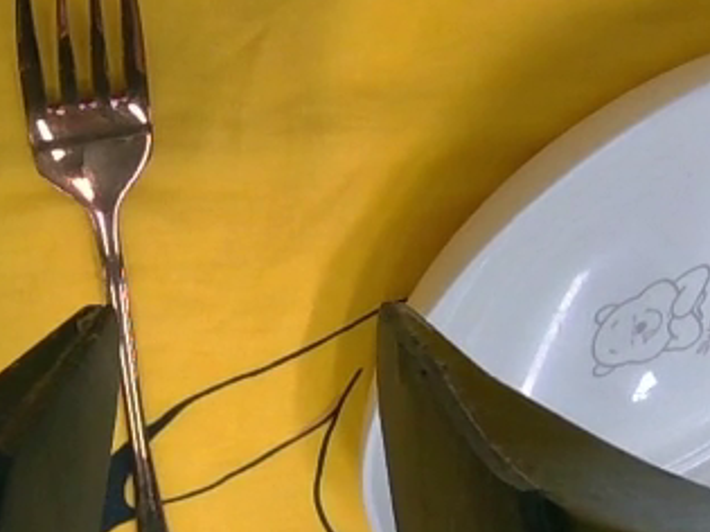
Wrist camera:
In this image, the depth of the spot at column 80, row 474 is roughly 11 cm.
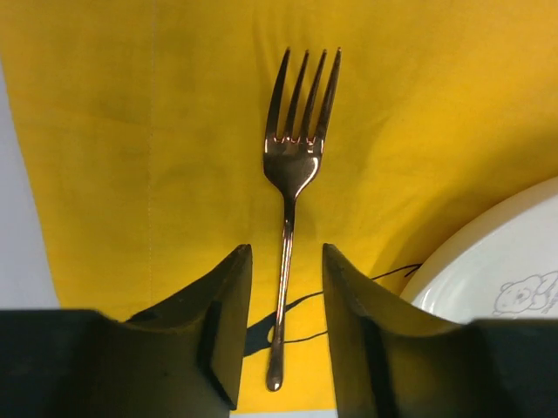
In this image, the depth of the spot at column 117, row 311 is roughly 17 cm.
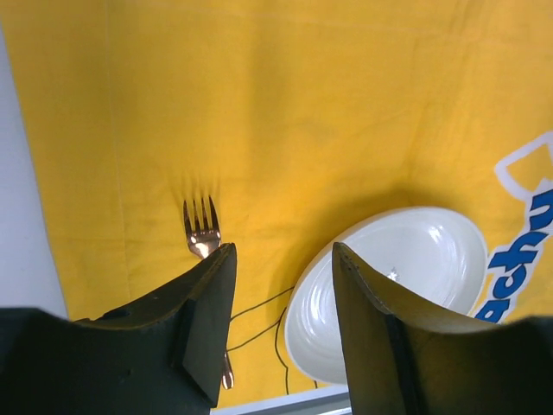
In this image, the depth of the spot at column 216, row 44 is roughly 19 cm.
